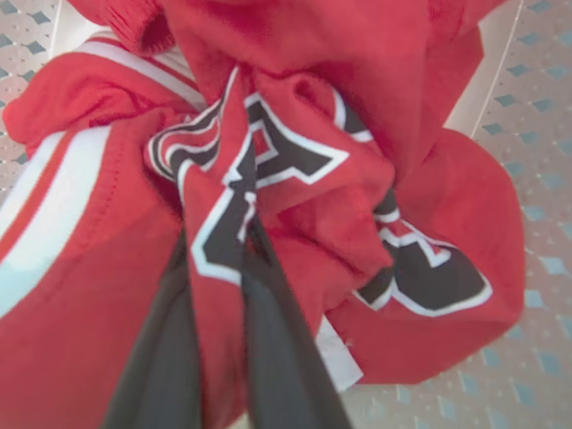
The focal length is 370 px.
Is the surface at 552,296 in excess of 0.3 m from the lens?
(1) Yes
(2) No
(2) No
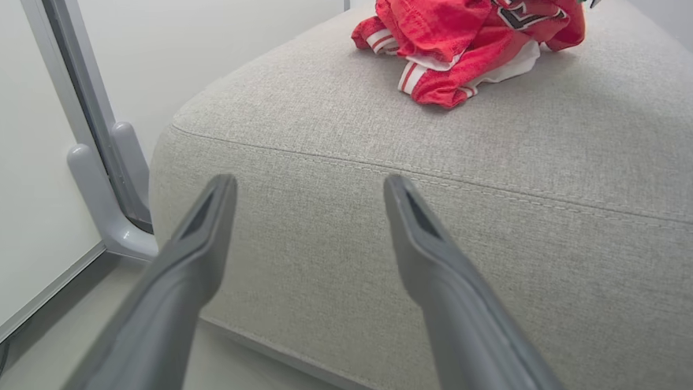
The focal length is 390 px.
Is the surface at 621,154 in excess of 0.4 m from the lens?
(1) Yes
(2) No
(2) No
